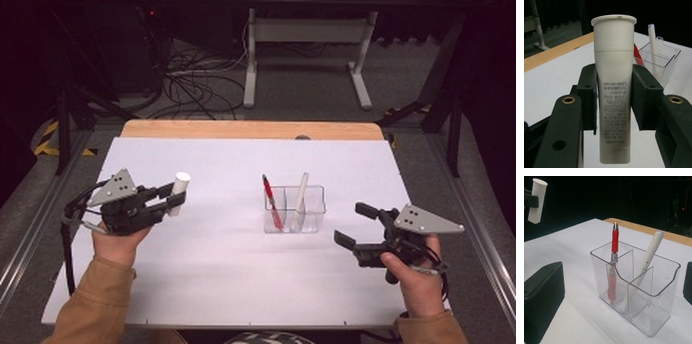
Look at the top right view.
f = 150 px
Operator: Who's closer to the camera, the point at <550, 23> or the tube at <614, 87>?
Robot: Going with the tube at <614, 87>.
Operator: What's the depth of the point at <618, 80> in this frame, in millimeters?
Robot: Close to 83 mm.
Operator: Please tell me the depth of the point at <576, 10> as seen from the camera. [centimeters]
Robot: Looks like 265.3 cm.
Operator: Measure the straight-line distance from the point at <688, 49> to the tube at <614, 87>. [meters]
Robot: Estimated: 0.552 m.
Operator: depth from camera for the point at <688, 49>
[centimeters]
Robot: It's roughly 54.4 cm from the lens.
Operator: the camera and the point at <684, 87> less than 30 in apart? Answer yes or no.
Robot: yes
